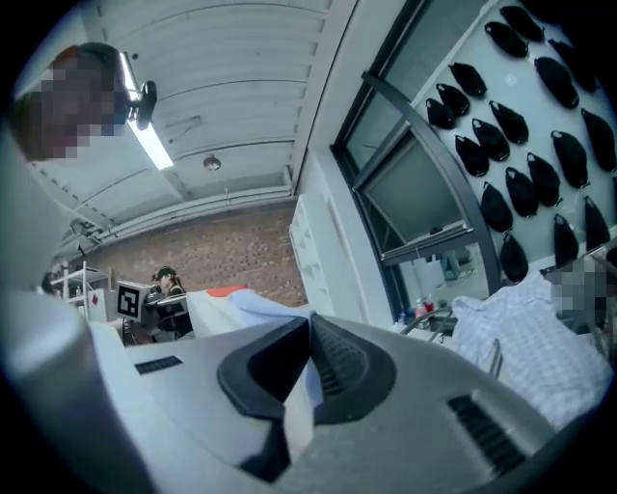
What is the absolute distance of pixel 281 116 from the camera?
1365 mm

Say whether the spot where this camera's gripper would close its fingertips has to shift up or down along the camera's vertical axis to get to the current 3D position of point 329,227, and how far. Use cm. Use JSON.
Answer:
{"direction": "up", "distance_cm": 19.0}

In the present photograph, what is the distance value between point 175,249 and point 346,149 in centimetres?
297.5

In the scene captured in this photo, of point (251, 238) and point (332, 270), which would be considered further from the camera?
point (251, 238)

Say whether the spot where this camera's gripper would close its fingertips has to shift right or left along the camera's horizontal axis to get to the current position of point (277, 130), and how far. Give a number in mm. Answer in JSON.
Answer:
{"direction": "left", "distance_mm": 397}

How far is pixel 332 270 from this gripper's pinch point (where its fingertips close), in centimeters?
116.7

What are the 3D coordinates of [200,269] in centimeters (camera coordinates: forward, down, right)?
(190.6, 43.3, -168.1)

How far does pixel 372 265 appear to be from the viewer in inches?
52.20

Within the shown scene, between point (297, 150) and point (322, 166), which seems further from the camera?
point (297, 150)

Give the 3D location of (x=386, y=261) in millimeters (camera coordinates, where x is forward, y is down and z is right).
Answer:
(1277, 194, 733)

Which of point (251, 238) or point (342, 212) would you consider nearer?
point (342, 212)

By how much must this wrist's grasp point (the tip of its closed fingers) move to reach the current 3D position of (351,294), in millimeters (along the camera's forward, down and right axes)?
(1107, 419, 382)

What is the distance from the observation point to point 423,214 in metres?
1.054

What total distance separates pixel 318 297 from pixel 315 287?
0.163 metres

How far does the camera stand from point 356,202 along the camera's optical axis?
147.2 cm

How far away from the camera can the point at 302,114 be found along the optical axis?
1379 millimetres

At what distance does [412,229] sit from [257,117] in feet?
6.683

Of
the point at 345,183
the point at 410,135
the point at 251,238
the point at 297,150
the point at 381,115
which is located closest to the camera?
the point at 410,135

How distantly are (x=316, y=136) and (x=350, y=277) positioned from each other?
5.288ft

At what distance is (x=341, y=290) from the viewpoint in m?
1.204

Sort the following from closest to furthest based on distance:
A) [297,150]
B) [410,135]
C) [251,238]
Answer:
[410,135] → [297,150] → [251,238]

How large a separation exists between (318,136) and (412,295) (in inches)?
80.78

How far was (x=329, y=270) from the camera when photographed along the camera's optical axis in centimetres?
123.2

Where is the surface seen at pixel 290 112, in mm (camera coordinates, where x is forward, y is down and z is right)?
(1350, -1505, -215)

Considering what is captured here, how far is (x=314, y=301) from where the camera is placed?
2.026 meters

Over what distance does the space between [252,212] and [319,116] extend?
1.771m

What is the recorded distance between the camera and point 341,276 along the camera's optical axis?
1243mm
